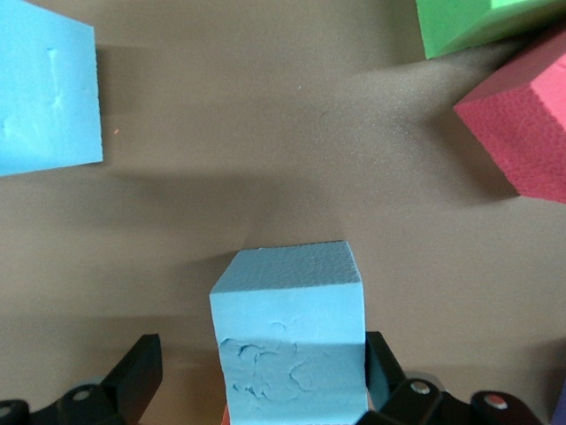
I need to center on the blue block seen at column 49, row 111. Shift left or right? Looks like left.
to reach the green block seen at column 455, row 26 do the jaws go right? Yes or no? Yes.
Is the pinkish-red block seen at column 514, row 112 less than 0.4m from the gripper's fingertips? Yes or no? Yes.
